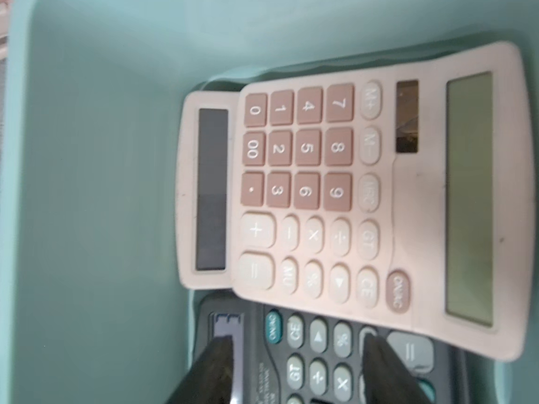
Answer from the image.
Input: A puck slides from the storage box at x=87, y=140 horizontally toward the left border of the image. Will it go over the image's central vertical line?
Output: no
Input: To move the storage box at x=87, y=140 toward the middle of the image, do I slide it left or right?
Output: right
